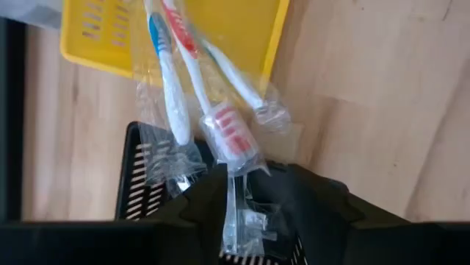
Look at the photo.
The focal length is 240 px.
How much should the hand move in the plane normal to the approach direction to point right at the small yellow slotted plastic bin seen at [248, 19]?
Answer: It's 0.1 centimeters left and 7.7 centimeters up in the gripper's frame.
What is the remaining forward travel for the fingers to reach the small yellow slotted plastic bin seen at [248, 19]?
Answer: That'd be 11.1 centimeters.
